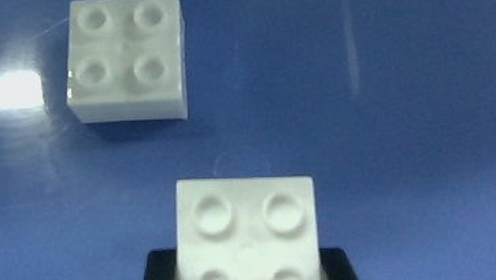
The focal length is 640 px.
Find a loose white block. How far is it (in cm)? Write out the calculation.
Position in the image: (126, 55)
Opposite edges: (67, 62), (184, 56)
Span in pixels = sqrt((184 - 67)^2 + (62 - 56)^2) = 117 px
Physical span ≈ 3.2 cm
Depth = focal length * physical span / span in pixels = 640 * 3.2 / 117 = 17.5 cm
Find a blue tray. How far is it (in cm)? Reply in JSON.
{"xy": [417, 4], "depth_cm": 20.1}
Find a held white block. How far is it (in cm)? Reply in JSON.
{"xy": [245, 245], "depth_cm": 14.1}
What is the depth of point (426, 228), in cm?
17.6
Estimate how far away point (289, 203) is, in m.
0.144
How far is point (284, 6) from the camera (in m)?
0.203
